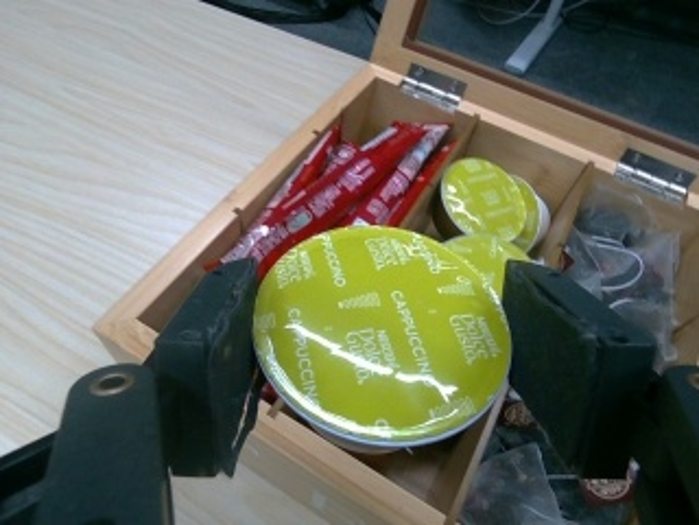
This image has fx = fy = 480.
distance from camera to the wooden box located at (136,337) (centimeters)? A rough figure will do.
Around 18 cm.
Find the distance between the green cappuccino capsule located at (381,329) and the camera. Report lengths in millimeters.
It's roughly 82 mm from the lens.
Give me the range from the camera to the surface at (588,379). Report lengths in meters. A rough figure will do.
0.07 m.
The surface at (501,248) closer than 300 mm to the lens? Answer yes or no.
Yes
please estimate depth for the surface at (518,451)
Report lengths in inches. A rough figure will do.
Maybe 8 in.
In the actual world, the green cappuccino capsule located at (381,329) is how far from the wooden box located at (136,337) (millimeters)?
I get 136 mm.
